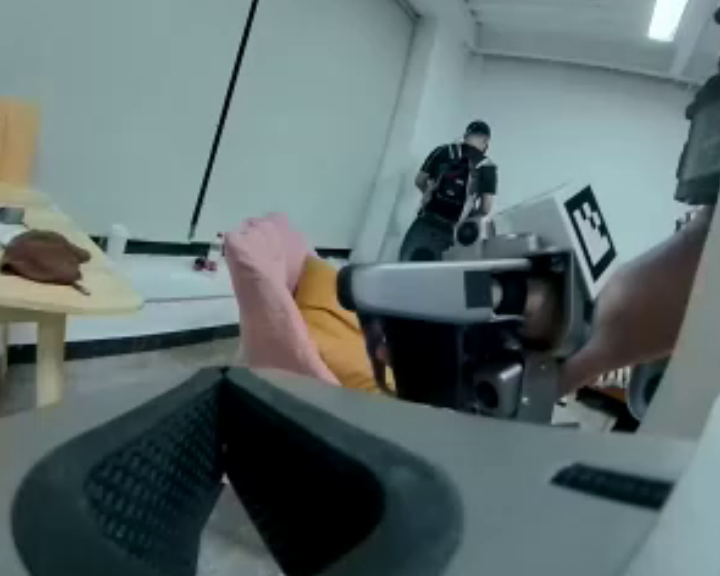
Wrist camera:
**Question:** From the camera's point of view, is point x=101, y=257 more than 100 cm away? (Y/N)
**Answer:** N

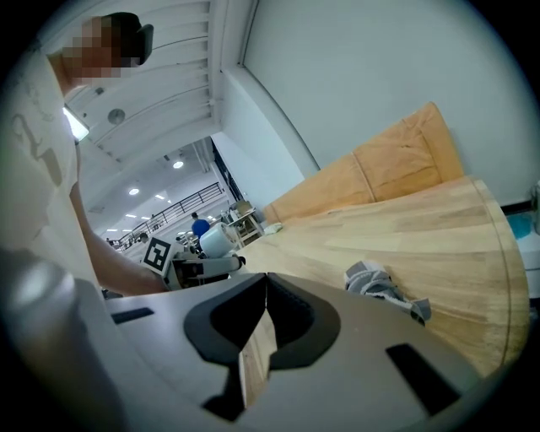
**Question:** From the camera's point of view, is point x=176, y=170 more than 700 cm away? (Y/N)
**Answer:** N

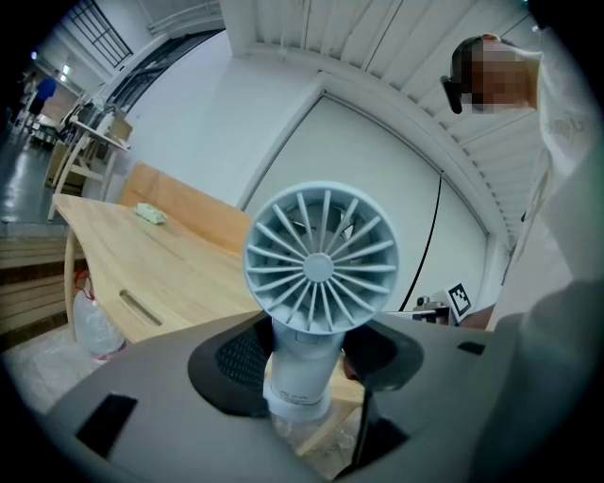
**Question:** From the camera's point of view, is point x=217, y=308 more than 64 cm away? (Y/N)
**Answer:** N

